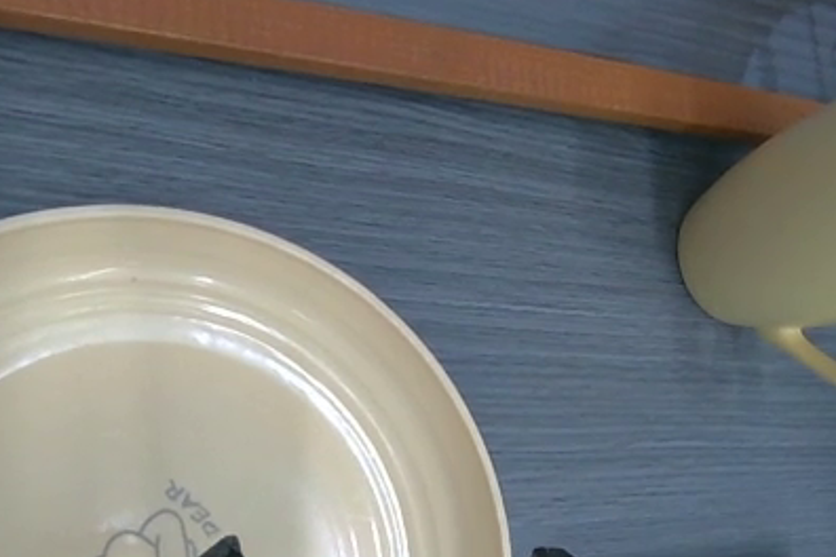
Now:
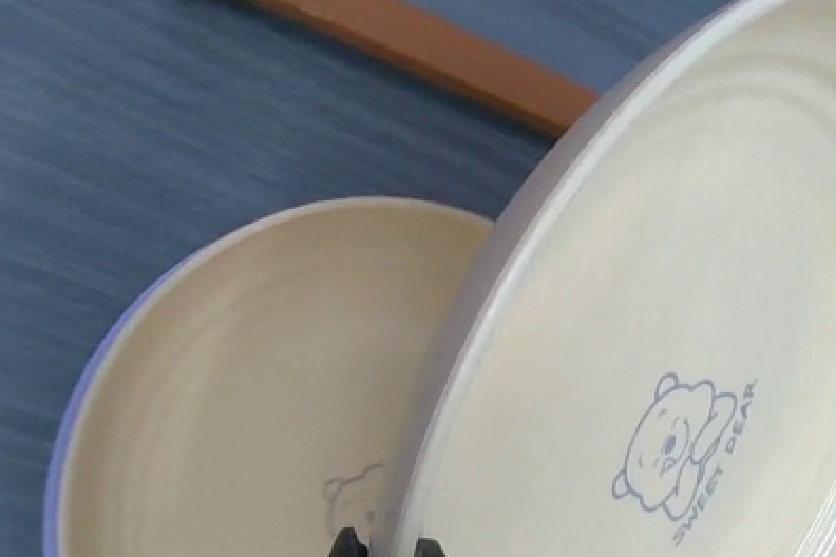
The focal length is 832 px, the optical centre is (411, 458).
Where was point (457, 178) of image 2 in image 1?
[124, 142]
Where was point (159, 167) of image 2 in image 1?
out of view
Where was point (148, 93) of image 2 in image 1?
out of view
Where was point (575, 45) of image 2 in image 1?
out of view
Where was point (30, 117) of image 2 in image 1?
out of view
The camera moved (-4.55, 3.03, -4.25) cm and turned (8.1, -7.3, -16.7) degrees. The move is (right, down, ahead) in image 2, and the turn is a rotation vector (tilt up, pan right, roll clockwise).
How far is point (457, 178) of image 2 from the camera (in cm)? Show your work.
In image 1: (124, 142)
Lens distortion: small
With the camera's turn undone = (124, 142) rotated by (-8.1, 7.3, 16.7) degrees = (325, 227)
Shift in x = 325 − 457 = -132 px
Pixels from centre = 325 − 411 = -86 px
Depth = (focal length × move right − pixels from centre × move ahead) ÷ shift = (832 × (-4.55) − (-86) × (-4.25)) ÷ (-132) = (-3785.6 − 365.5) ÷ (-132) = -4151.1 ÷ (-132) = 31.4 cm
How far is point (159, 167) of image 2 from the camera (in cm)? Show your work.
In image 1: out of view, so can't triangulate
Depth by eye ≈ 27.6 cm
